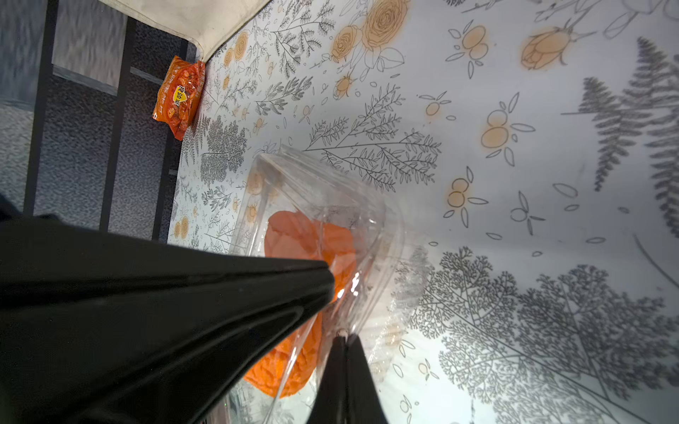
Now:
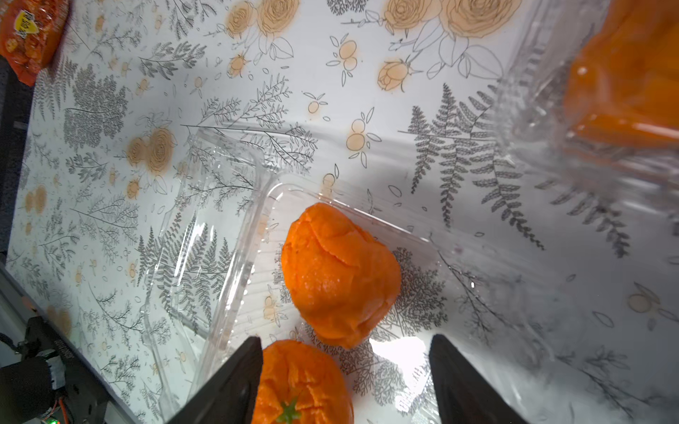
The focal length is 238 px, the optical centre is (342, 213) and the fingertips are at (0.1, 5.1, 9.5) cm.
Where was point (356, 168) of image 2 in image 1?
[499, 168]
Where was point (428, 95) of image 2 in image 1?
[610, 60]
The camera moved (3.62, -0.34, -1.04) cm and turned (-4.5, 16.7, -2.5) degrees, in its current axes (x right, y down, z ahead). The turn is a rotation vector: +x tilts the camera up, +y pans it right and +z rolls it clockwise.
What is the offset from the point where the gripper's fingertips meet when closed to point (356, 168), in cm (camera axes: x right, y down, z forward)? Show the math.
Match in image 1: (499, 168)
Lens distortion: small
Corrected for the turn = (499, 168) rotated by (4.5, -16.7, 2.5) degrees = (417, 160)
Parallax in x = 417 - 356 = 61 px
Pixels from centre = 417 - 342 = 75 px
Depth = (focal length · move right - pixels from centre · move ahead) / parallax = (238 · 3.62 - 75 · (-1.04)) / 61 = (861.56 - (-78)) / 61 = 939.56 / 61 = 15.4 cm
Right of the camera ≈ 0.9 cm
Down from the camera ≈ -2.7 cm
From the fingertips = (right, down, depth) - fingertips = (0.9, -2.7, 15.4) - (0.1, 5.1, 9.5) = (0.8, -7.8, 5.9) cm
Between the fingers? no
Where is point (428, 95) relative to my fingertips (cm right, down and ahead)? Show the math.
Match in image 1: (610, 60)
Lens distortion: small
Corrected for the turn = (610, 60) rotated by (4.5, -16.7, 2.5) degrees = (502, 80)
Parallax in x = 502 - 428 = 74 px
Pixels from centre = 502 - 342 = 160 px
Depth = (focal length · move right - pixels from centre · move ahead) / parallax = (238 · 3.62 - 160 · (-1.04)) / 74 = (861.56 - (-166.4)) / 74 = 1027.96 / 74 = 13.9 cm
Right of the camera ≈ 5.1 cm
Down from the camera ≈ -6.4 cm
From the fingertips = (right, down, depth) - fingertips = (5.1, -6.4, 13.9) - (0.1, 5.1, 9.5) = (5.0, -11.5, 4.4) cm
Between the fingers? no
